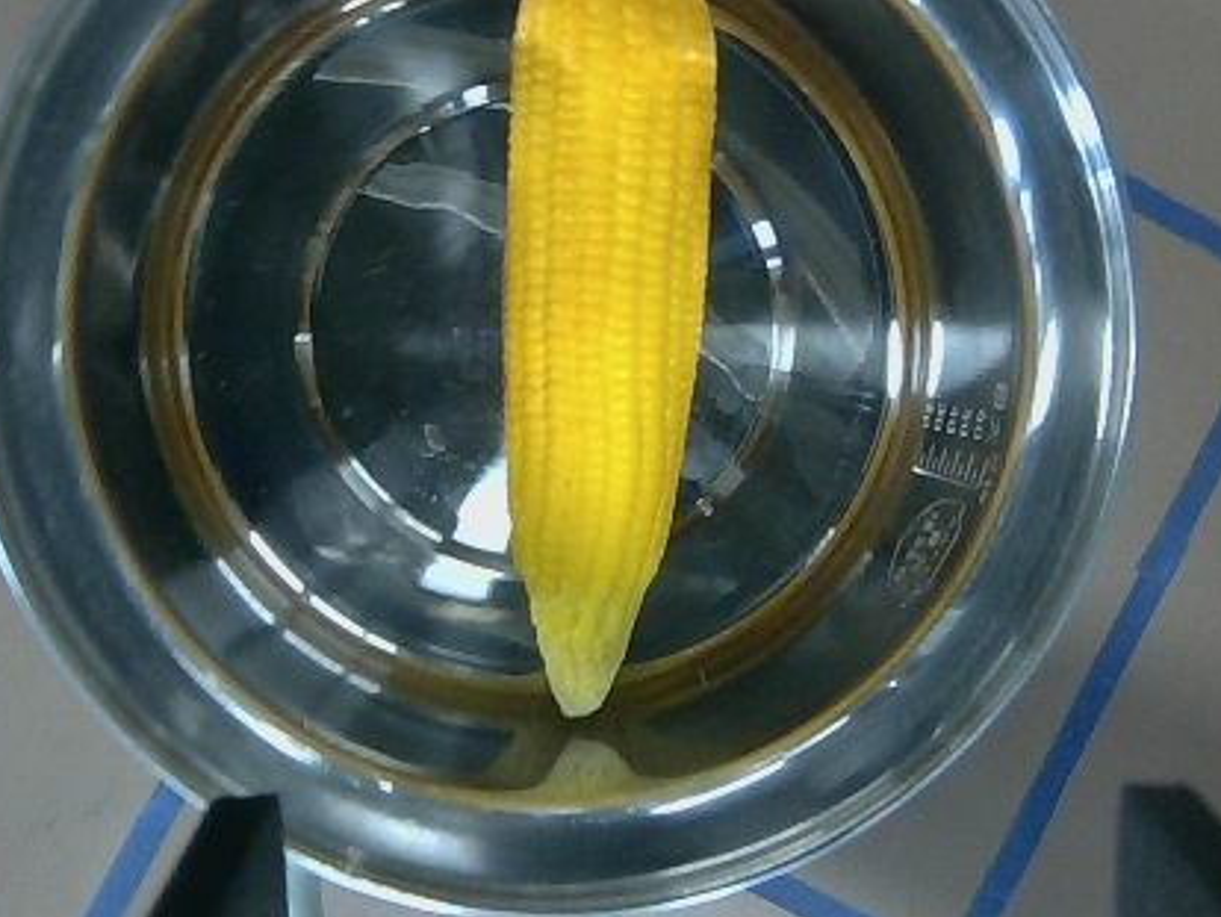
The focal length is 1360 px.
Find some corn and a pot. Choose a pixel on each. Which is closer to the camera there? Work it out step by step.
Corn: pixel (611, 63), depth ≈ 30.1 cm
Pot: pixel (231, 237), depth ≈ 33.4 cm
Compare the depths: 30.1 < 33.4
Closer to the camera: corn
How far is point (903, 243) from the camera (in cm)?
33.0
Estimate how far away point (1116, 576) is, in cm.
40.9
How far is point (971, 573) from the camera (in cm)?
29.2
